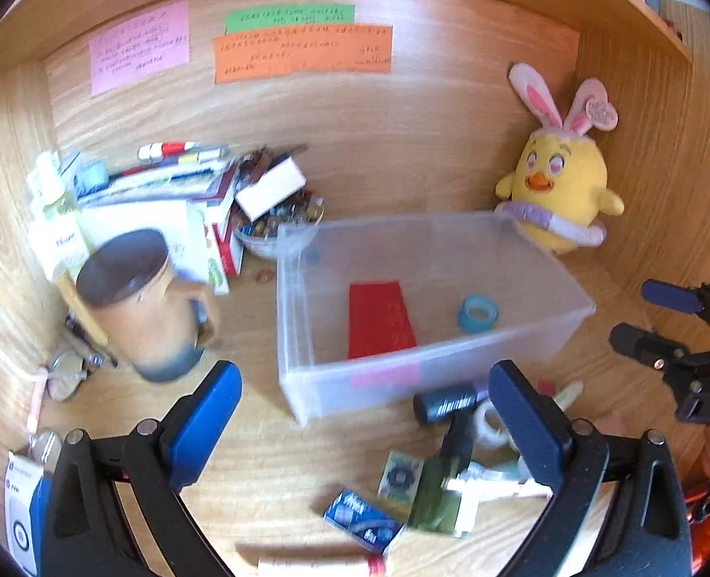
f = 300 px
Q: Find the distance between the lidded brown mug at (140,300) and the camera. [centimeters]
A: ~17.3 centimeters
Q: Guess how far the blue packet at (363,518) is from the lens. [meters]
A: ~0.156 meters
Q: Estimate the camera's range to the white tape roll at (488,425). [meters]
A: ~0.194 meters
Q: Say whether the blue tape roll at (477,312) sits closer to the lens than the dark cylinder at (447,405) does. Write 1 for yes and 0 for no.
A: 0
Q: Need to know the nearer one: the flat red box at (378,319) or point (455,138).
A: the flat red box at (378,319)
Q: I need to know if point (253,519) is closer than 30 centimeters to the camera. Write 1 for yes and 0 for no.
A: 1
